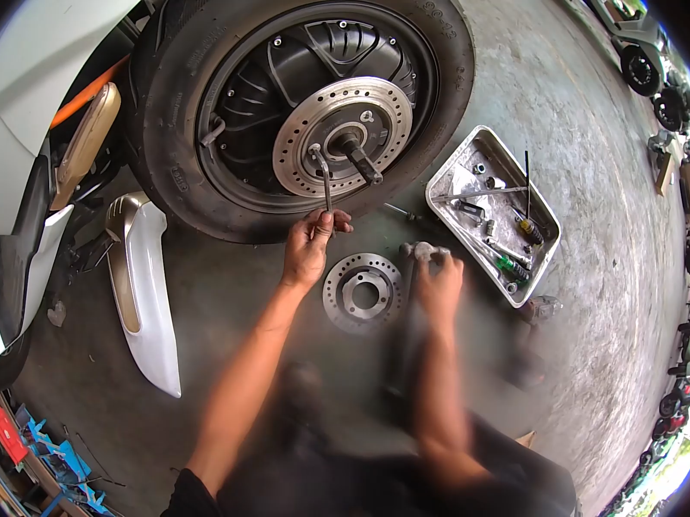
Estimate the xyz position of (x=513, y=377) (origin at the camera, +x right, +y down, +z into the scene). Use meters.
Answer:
(0.499, 0.341, 0.602)

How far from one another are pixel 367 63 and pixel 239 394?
16.83 inches

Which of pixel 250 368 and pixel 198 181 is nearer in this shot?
pixel 198 181

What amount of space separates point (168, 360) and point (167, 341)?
5.2 centimetres

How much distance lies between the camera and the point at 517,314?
1.921 feet

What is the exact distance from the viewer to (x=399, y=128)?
294 mm

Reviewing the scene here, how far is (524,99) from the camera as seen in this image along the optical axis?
1.906 ft

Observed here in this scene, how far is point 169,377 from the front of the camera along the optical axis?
495 mm

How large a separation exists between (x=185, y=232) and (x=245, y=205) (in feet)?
0.892

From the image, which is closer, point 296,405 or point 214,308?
point 296,405

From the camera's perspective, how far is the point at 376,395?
0.546m

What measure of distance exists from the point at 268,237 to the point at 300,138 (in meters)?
0.204

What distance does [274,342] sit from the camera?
0.340 m

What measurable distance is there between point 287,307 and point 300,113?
0.789ft

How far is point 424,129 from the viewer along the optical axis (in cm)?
36.7

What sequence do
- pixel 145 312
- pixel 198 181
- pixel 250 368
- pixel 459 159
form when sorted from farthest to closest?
pixel 459 159, pixel 145 312, pixel 250 368, pixel 198 181

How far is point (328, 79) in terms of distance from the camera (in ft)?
0.759

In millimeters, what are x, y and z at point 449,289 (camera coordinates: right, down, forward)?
(174, 50, 414)

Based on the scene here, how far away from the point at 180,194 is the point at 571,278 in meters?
1.001

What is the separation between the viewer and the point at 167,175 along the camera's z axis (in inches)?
8.46

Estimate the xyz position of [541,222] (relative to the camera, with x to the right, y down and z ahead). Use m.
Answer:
(0.557, -0.108, 0.595)

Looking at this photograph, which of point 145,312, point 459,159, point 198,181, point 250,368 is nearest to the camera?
point 198,181
